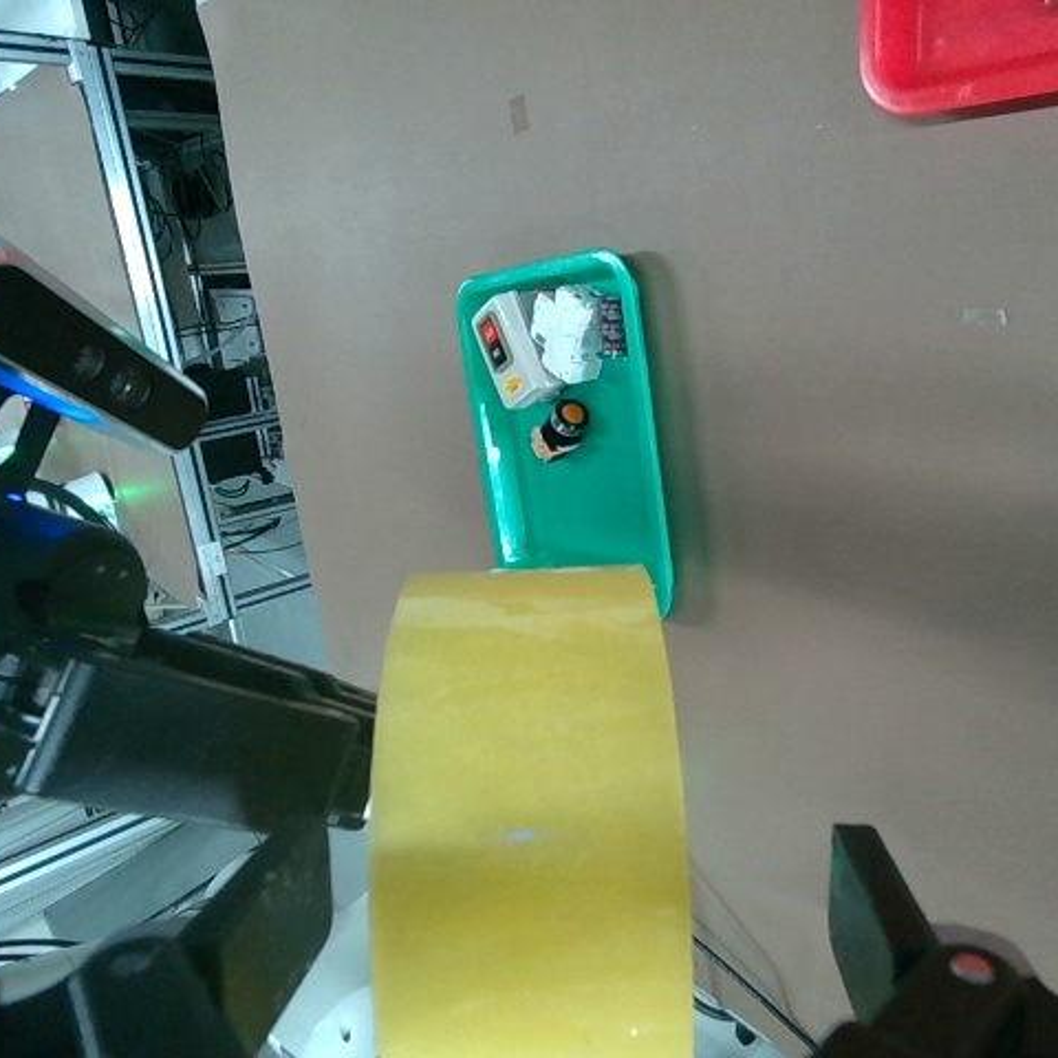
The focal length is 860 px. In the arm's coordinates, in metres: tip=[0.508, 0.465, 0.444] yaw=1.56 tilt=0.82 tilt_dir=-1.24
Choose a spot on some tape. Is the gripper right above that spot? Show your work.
Tape: at (525, 818)
Spot straight below the gripper: (588, 842)
Offset right in the picture ≈ 0.011 m (measured in the arm's xy plane; from this camera angle, the point appears left of the landing spot)
Offset up in the picture ≈ 0.025 m
Picture right, in the arm's axes = (cos(yaw), sin(yaw)) = (cos(1.56), sin(1.56)) = (0.011, 1.000)
Picture up, in the arm's axes = (-sin(yaw), cos(yaw)) = (-1.000, 0.011)
Move = offset right × picture right + offset up × picture up = 0.011 × (0.011, 1.000) + 0.025 × (-1.000, 0.011) = (-0.025, 0.011) m
New position = tip + move = (0.508, 0.465) + (-0.025, 0.011) = (0.483, 0.476) m
Distance to move = √((-0.025)² + 0.011²) = 0.027 m
Lined up (within 0.02 m)? 0.027 ≥ 0.02, so no
